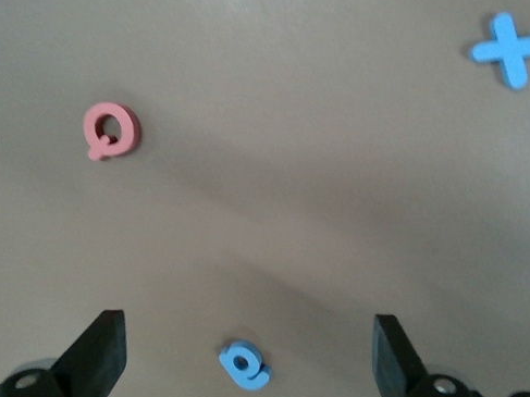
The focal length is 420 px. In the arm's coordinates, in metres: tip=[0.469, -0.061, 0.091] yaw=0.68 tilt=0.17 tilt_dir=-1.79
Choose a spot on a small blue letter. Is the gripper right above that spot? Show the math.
Small blue letter: pixel (246, 364)
Spot straight below the gripper: (281, 244)
Offset right in the picture ≈ -0.025 m
Offset up in the picture ≈ -0.085 m
Picture right, in the arm's axes = (cos(yaw), sin(yaw)) = (cos(0.68), sin(0.68)) = (0.778, 0.629)
Picture up, in the arm's axes = (-sin(yaw), cos(yaw)) = (-0.629, 0.778)
Move = offset right × picture right + offset up × picture up = -0.025 × (0.778, 0.629) + (-0.085) × (-0.629, 0.778) = (0.034, -0.082) m
Target = tip + move = (0.469, -0.061) + (0.034, -0.082) = (0.503, -0.143) m
Distance to move = √(0.034² + (-0.082)²) = 0.089 m
Lined up (within 0.02 m)? 0.089 ≥ 0.02, so no
